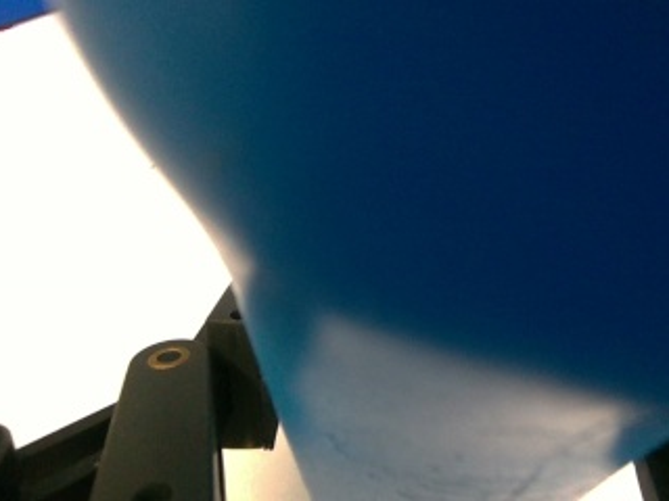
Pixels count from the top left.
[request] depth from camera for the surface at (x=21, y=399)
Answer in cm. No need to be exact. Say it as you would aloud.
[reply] seventeen centimetres
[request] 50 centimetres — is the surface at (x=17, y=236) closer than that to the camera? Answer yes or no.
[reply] yes
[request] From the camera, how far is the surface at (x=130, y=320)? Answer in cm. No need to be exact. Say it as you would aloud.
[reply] nineteen centimetres
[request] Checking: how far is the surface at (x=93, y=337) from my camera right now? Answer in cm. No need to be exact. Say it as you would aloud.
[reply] eighteen centimetres
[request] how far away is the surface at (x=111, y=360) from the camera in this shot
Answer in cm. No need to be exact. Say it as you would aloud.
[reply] eighteen centimetres
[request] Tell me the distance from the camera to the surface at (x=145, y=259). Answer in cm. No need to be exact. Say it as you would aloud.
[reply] twenty centimetres
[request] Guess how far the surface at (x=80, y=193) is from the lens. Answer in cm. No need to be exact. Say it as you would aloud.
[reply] twenty-three centimetres
